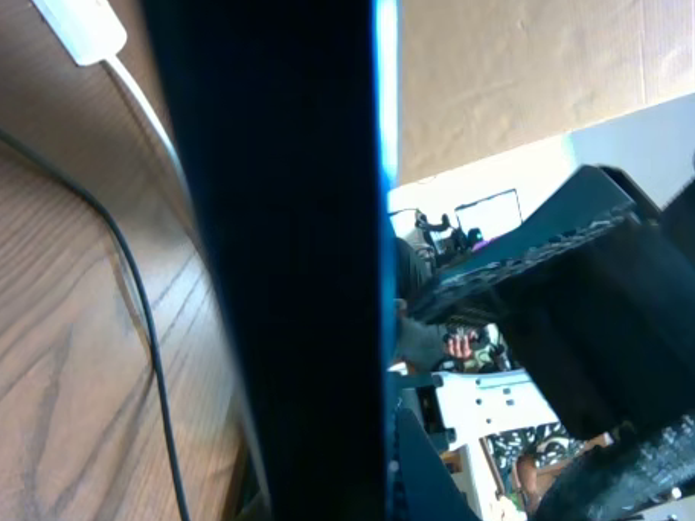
Depth-wise, of the point at (22, 453) and the point at (654, 258), the nearer is the point at (654, 258).
The camera sees the point at (578, 317) at a depth of 16 centimetres.
The distance from the camera to the point at (557, 41) is 74 centimetres.
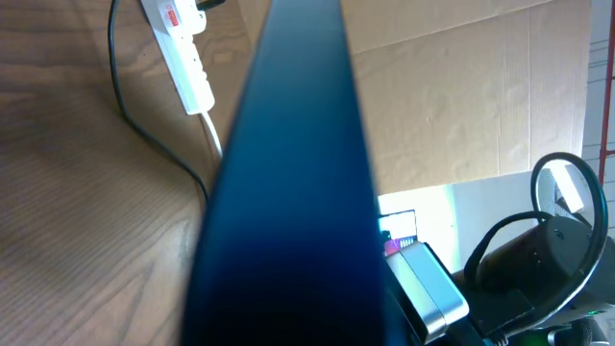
Depth-wise, of the point at (393, 120) and the point at (198, 135), the nearer is the point at (198, 135).
The camera sees the point at (381, 84) at a depth of 80 centimetres.
The distance from the camera to the point at (103, 28) is 32 centimetres.
